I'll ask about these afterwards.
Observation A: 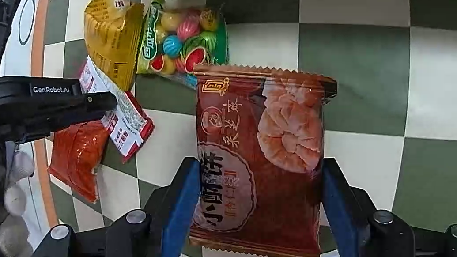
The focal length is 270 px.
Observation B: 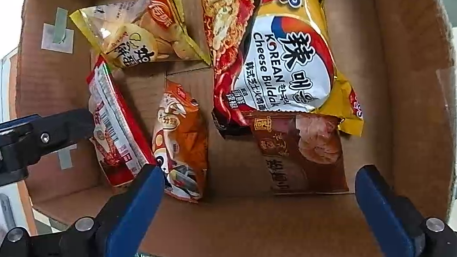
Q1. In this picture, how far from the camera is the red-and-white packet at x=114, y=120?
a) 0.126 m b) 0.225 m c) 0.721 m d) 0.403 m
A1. b

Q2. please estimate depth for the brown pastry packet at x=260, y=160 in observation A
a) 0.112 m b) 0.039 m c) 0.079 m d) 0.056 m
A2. a

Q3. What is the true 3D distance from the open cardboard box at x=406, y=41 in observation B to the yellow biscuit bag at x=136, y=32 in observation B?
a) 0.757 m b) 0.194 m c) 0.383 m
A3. b

